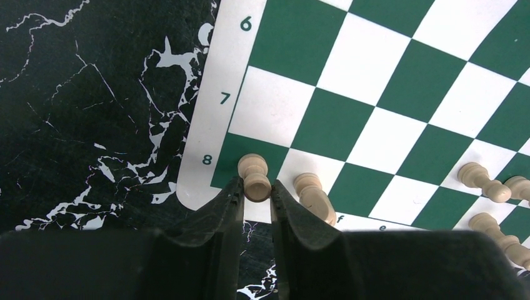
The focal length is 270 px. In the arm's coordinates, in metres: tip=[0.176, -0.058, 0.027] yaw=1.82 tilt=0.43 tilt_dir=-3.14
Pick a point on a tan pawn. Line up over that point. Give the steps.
Tan pawn: pixel (474, 176)
Going straight down, the gripper lands at: (255, 184)
Gap right in the image ≈ 0.140 m
Gap up in the image ≈ -0.007 m, after correcting for the viewing angle (in raw pixels, the point is above the landing spot)
Image right, in the arm's axes = (cos(yaw), sin(yaw)) = (cos(1.82), sin(1.82)) = (-0.247, 0.969)
Image up, in the arm's axes = (-sin(yaw), cos(yaw)) = (-0.969, -0.247)
Move = gap right * image right + gap up * image up = 0.140 * (-0.247, 0.969) + (-0.007) * (-0.969, -0.247) = (-0.028, 0.137) m
Goal = tip + move = (0.176, -0.058) + (-0.028, 0.137) = (0.148, 0.079) m
Distance to move = sqrt((-0.028)^2 + 0.137^2) = 0.140 m
Already lined up (within 0.02 m)? 0.140 >= 0.02, so no
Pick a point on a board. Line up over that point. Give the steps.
Board: pixel (369, 90)
Going straight down, the gripper lands at: (255, 184)
Gap right in the image ≈ 0.063 m
Gap up in the image ≈ 0.047 m
Image right, in the arm's axes = (cos(yaw), sin(yaw)) = (cos(1.82), sin(1.82)) = (-0.247, 0.969)
Image up, in the arm's axes = (-sin(yaw), cos(yaw)) = (-0.969, -0.247)
Move = gap right * image right + gap up * image up = 0.063 * (-0.247, 0.969) + 0.047 * (-0.969, -0.247) = (-0.061, 0.049) m
Goal = tip + move = (0.176, -0.058) + (-0.061, 0.049) = (0.115, -0.009) m
Distance to move = sqrt((-0.061)^2 + 0.049^2) = 0.078 m
Already lined up (within 0.02 m)? 0.078 >= 0.02, so no
